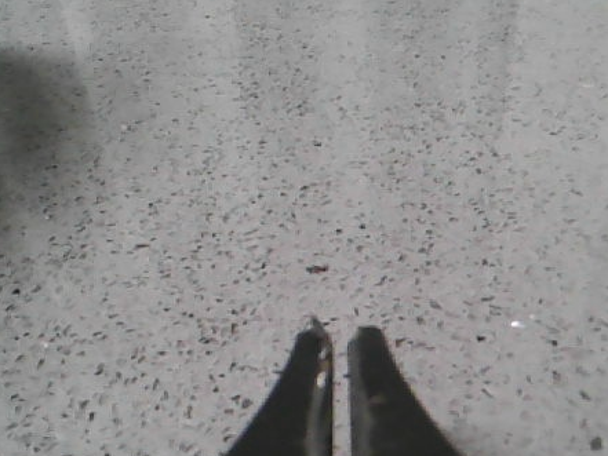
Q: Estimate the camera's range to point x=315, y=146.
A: About 241 mm
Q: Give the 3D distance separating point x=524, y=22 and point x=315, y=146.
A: About 139 mm
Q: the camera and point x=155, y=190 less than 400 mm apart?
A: Yes
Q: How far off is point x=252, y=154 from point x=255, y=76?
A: About 61 mm
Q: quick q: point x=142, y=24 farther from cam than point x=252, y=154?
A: Yes
